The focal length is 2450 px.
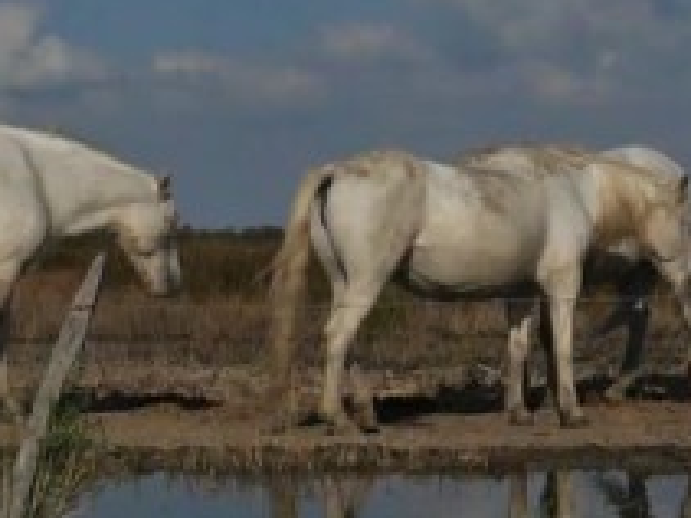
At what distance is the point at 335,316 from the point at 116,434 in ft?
6.18

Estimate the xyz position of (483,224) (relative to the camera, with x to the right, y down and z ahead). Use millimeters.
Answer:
(965, -241, 17181)

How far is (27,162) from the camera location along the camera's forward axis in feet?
60.6

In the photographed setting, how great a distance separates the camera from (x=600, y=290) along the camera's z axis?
70.3 feet

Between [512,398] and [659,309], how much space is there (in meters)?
12.0

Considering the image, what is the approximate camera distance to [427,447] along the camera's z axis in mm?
16342

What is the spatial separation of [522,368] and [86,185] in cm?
362

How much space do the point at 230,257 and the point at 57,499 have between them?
2489 centimetres

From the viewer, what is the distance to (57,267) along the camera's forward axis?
126 ft

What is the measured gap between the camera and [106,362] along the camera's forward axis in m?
24.4

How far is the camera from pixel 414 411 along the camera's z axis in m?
19.4

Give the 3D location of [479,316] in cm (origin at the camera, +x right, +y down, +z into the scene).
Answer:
(166, 71, 3032)

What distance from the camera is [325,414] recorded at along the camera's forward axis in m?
17.4

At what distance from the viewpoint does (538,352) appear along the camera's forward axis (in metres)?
23.7

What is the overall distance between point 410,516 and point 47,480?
326 cm

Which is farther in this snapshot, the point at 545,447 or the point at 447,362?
the point at 447,362

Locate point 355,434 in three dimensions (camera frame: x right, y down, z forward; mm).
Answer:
(68, 1220, 17046)

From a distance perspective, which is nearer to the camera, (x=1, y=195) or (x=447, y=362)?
(x=1, y=195)

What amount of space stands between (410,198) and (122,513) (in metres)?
3.47

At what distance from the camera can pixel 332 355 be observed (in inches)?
675
